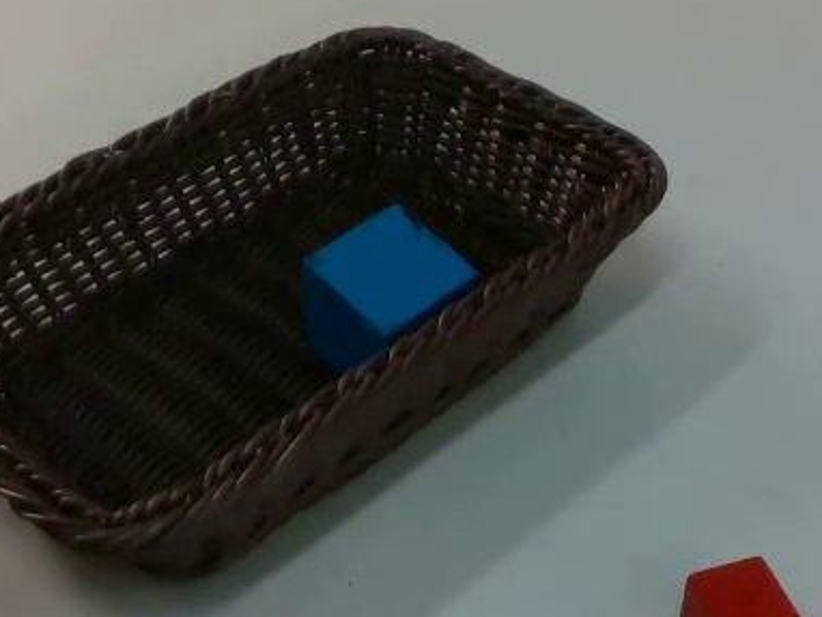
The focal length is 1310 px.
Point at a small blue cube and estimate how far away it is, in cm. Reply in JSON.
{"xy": [386, 276], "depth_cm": 49.8}
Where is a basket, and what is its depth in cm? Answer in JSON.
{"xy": [95, 340], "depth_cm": 56.0}
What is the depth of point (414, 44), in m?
0.604
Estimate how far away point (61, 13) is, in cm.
75.3
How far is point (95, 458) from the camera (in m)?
0.515
